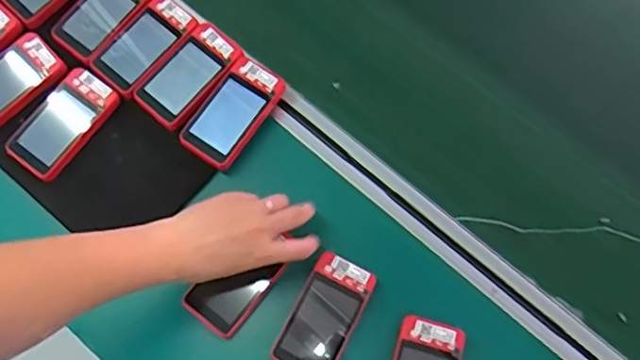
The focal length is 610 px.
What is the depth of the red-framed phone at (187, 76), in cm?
66.9
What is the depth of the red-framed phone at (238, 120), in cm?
66.0
